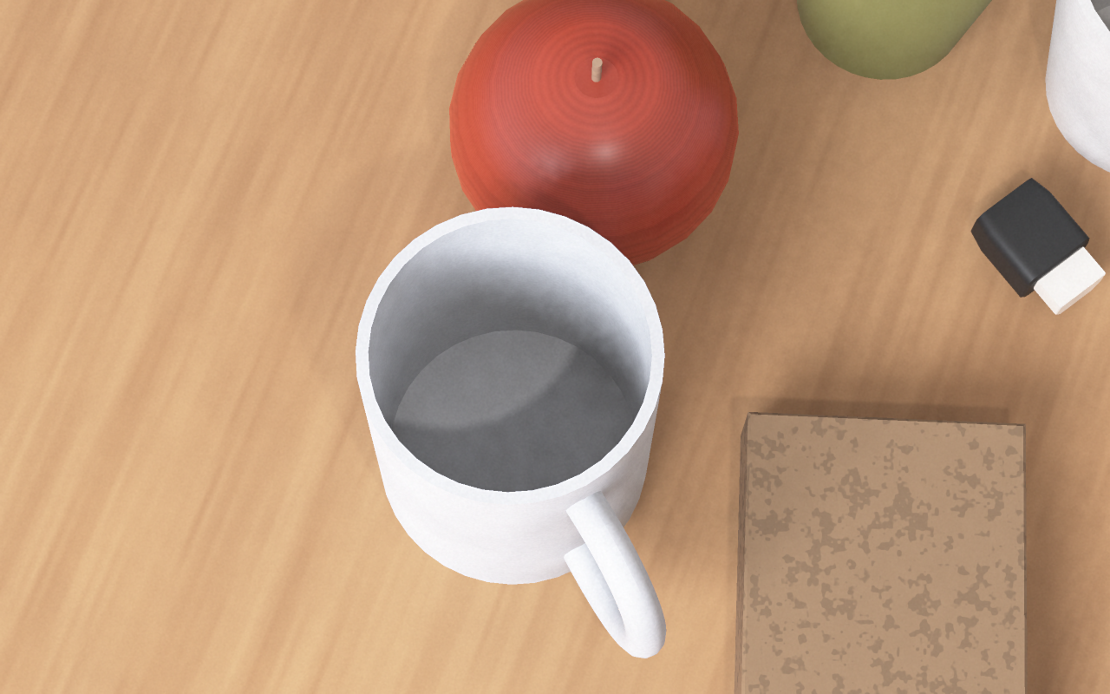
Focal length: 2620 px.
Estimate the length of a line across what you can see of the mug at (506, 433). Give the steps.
Actual span ≈ 6.7 cm
Endpoints: (371, 434), (652, 432)
Apparent span = √((652 - 371)² + (434 - 432)²) = 281 px
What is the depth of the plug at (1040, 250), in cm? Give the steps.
Actual span ≈ 3.4 cm
Endpoints: (999, 201), (1080, 298)
Apparent span = √((1080 - 999)² + (298 - 201)²) = 126 px
Depth = focal length · actual span / apparent span = 2620 · 3.4 / 126 = 70.7 cm
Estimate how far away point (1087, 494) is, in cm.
71.3
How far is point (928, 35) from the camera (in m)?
0.701
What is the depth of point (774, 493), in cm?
68.3
